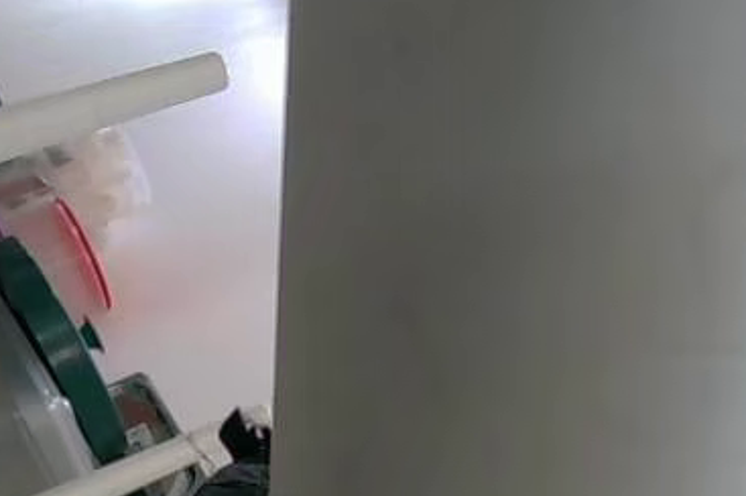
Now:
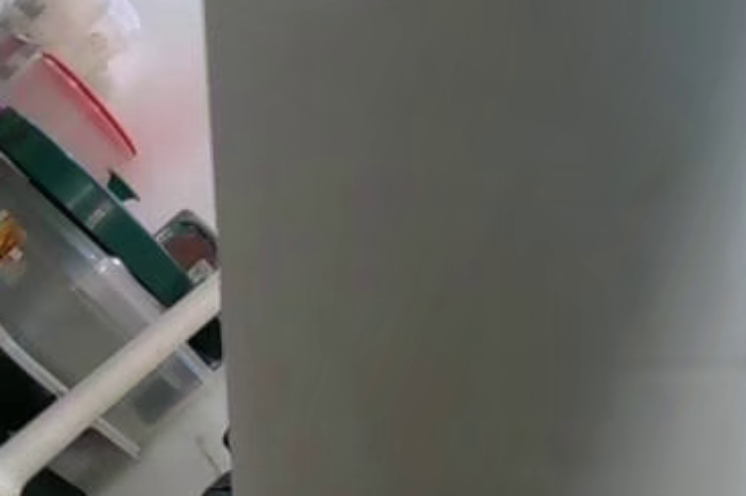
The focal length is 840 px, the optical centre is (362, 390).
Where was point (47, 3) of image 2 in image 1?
[74, 158]
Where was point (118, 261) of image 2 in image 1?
[68, 403]
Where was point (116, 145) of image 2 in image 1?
[96, 295]
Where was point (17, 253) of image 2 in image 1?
out of view
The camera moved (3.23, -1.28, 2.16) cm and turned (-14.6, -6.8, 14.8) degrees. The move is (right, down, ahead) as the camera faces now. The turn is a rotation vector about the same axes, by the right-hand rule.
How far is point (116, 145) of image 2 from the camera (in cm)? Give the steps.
Match in image 1: (96, 295)
Lens distortion: small
With the camera's turn undone = (96, 295) rotated by (14.6, 6.8, -14.8) degrees = (147, 138)
Disparity in x = 147 - 116 = 31 px
Pixels from centre = 147 - 362 = -215 px
Depth = (focal length * move right - pixels from centre * move ahead) / disparity = (840 * 3.23 - (-215) * 2.16) / 31 = (2713.2 - (-464.4)) / 31 = 3177.6 / 31 = 102.5 cm
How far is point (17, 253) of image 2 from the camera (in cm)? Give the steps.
Match in image 1: out of view, so can't triangulate
Depth by eye ≈ 82.3 cm
